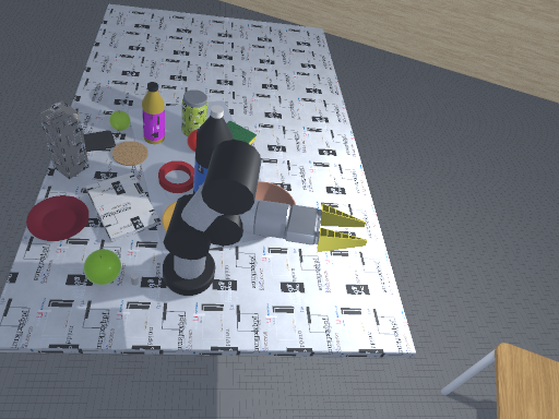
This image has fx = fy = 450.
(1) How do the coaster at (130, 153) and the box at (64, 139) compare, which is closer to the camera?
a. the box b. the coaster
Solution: a
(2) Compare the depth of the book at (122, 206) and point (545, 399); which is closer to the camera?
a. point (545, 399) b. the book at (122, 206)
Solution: b
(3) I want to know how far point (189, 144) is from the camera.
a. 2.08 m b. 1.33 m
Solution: b
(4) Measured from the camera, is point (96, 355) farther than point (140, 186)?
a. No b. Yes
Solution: b
